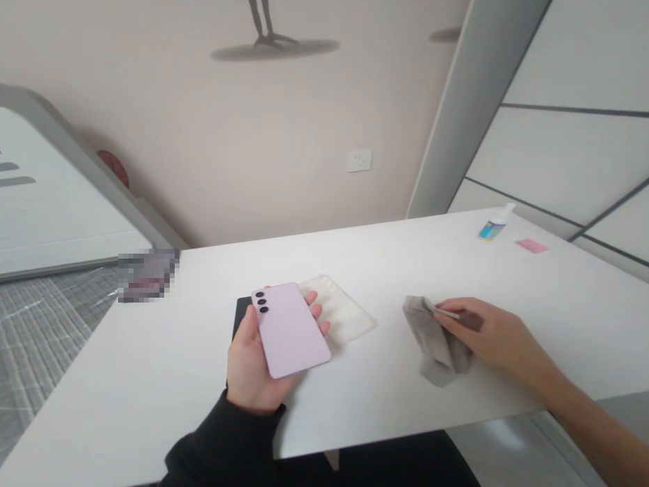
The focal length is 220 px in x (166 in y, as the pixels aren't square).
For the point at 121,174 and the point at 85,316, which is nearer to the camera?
the point at 85,316

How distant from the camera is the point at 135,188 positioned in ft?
2.278

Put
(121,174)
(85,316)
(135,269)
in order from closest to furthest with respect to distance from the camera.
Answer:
1. (135,269)
2. (85,316)
3. (121,174)

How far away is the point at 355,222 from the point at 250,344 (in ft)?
3.013

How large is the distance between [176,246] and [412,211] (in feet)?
3.253

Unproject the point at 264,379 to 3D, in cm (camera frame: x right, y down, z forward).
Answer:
(-6.1, 18.3, 22.2)

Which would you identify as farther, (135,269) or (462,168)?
(462,168)

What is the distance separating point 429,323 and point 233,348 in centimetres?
26.3

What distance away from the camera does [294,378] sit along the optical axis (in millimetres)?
245

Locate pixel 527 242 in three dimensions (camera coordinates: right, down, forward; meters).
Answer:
(0.413, -0.004, 0.472)

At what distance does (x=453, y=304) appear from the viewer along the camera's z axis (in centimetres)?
31.6

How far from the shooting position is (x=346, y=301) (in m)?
0.371

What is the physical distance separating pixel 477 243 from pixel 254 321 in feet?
1.563

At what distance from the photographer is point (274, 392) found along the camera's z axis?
222mm

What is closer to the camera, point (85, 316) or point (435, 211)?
point (85, 316)

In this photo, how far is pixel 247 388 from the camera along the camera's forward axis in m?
0.212

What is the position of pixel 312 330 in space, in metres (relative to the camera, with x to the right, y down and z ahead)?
(-0.015, 0.141, 0.270)

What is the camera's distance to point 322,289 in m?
0.393

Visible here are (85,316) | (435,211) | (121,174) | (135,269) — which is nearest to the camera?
(135,269)

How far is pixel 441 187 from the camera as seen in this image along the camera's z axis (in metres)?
0.840

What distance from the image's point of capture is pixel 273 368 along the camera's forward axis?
0.230 metres

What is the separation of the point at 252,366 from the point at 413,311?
0.795ft

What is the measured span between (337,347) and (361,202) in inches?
34.00
